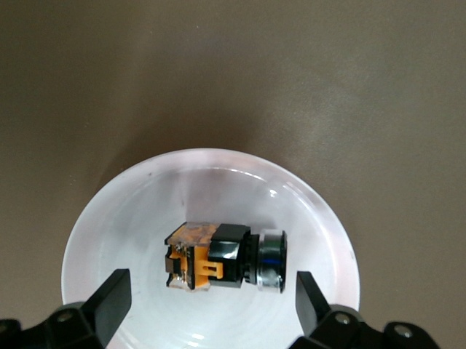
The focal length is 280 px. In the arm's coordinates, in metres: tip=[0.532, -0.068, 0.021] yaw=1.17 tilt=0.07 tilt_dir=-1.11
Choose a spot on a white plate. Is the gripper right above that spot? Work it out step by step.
White plate: pixel (217, 185)
Going straight down, the gripper lands at: (216, 278)
Gap right in the image ~ 0.000 m
Gap up in the image ~ 0.050 m
Image right, in the arm's axes = (cos(yaw), sin(yaw)) = (cos(1.17), sin(1.17)) = (0.390, 0.921)
Image up, in the arm's axes = (-sin(yaw), cos(yaw)) = (-0.921, 0.390)
Move = gap right * image right + gap up * image up = 0.000 * (0.390, 0.921) + 0.050 * (-0.921, 0.390) = (-0.046, 0.020) m
Target = tip + move = (0.532, -0.068) + (-0.046, 0.020) = (0.486, -0.048) m
Distance to move = sqrt((-0.046)**2 + 0.020**2) = 0.050 m
Lined up (within 0.02 m)? 0.050 >= 0.02, so no
